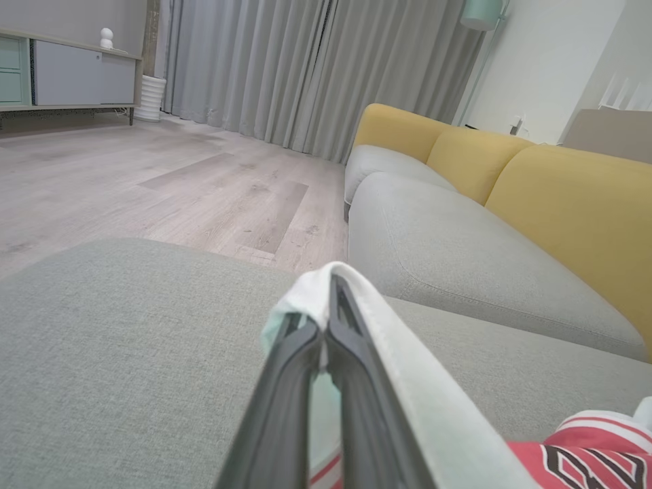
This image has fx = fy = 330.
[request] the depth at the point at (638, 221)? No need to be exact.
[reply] 80cm
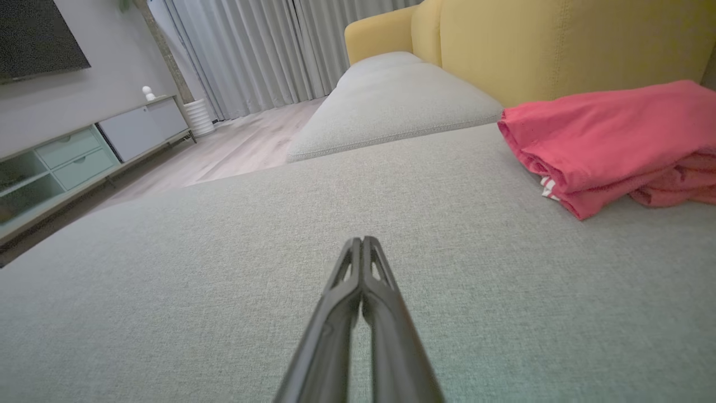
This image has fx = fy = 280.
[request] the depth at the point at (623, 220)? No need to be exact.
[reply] 20cm
